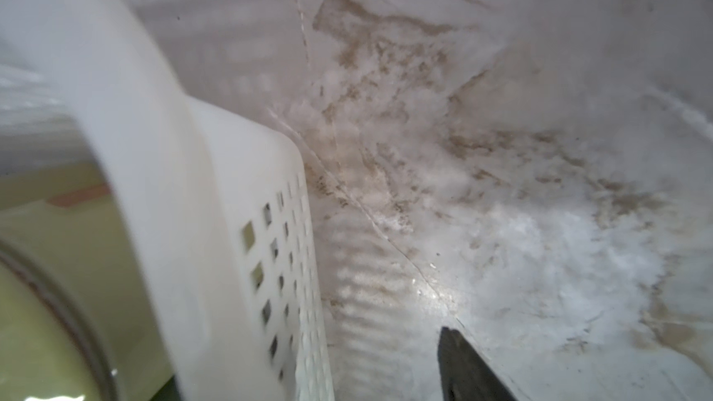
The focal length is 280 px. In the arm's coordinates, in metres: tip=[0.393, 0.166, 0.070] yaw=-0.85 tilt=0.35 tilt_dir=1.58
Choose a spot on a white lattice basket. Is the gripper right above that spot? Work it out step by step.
White lattice basket: pixel (259, 352)
Spot straight below the gripper: (395, 266)
Offset right in the image ≈ -0.014 m
Offset up in the image ≈ 0.025 m (as if seen from straight overhead; perspective puts the point's pixel below the landing spot)
Image right, in the arm's axes = (cos(yaw), sin(yaw)) = (cos(-0.85), sin(-0.85)) = (0.660, -0.751)
Image up, in the arm's axes = (-sin(yaw), cos(yaw)) = (0.751, 0.660)
Move = offset right × image right + offset up × image up = -0.014 × (0.660, -0.751) + 0.025 × (0.751, 0.660) = (0.010, 0.027) m
Goal = tip + move = (0.393, 0.166) + (0.010, 0.027) = (0.403, 0.193) m
Length of the move = √(0.010² + 0.027²) = 0.029 m
Lined up (within 0.02 m)? 0.029 ≥ 0.02, so no
